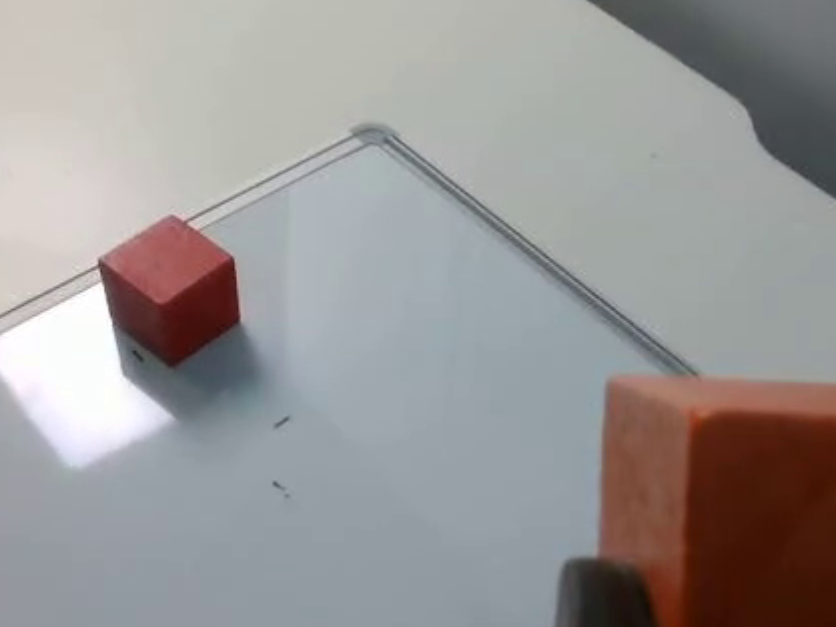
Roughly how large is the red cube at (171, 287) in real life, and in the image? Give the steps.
Physical size ≈ 6.7 cm
Edge pixels: (136, 234), (207, 341)
Apparent size = √((207 - 136)² + (341 - 234)²) = 128 px
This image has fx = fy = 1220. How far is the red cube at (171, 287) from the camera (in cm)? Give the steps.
Distance = focal length · physical size / apparent size = 1220 · 6.7 / 128 = 63.9 cm
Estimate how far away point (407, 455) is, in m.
0.621
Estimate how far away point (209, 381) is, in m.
0.642
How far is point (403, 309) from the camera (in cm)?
68.9
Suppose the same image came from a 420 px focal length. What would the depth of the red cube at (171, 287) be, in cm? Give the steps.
Distance = focal length · physical size / apparent size = 420 · 6.7 / 128 = 22.0 cm
